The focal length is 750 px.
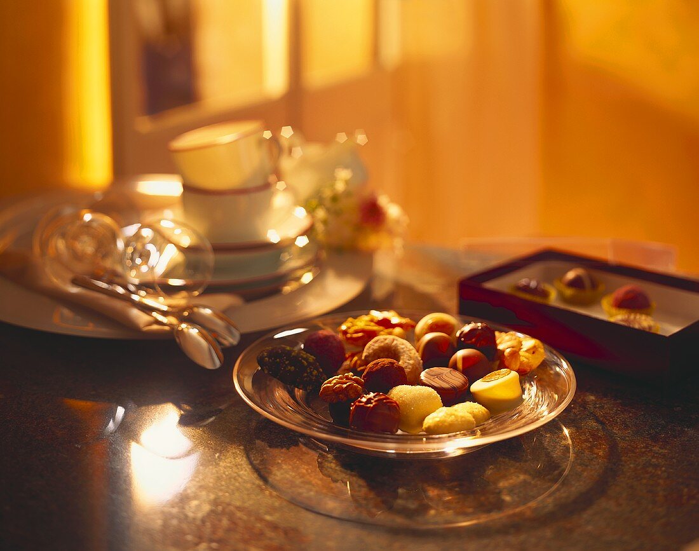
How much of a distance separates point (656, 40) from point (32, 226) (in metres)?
2.07

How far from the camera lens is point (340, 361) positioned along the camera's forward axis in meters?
0.75

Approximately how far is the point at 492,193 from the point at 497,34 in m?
0.58

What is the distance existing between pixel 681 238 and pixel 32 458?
239 centimetres

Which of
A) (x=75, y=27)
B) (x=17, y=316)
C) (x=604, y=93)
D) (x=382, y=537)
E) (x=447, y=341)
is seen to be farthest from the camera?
(x=604, y=93)

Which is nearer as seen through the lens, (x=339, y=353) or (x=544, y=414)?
(x=544, y=414)

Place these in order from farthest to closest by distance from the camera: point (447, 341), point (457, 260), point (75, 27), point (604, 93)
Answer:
point (604, 93)
point (75, 27)
point (457, 260)
point (447, 341)

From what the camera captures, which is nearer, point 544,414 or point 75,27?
point 544,414

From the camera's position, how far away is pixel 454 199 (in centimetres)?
294

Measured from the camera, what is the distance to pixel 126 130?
2.35 metres

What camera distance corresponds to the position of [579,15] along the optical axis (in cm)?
260

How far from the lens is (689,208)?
2506 millimetres

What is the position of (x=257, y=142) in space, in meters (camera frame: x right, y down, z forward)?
(-0.12, -0.18, 0.99)

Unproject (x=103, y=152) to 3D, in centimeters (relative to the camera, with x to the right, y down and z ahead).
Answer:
(-76, -38, 231)

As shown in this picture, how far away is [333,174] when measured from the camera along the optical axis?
1.27m

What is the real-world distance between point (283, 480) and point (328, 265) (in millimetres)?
569

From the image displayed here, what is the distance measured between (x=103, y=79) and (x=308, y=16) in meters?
1.00

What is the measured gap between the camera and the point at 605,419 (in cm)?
71

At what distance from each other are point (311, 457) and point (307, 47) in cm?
258

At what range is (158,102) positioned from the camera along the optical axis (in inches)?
96.5

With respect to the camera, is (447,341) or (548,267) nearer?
(447,341)

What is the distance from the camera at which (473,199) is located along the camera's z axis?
9.50 ft

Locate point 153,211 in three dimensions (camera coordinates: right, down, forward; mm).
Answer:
(-331, -108, 1270)
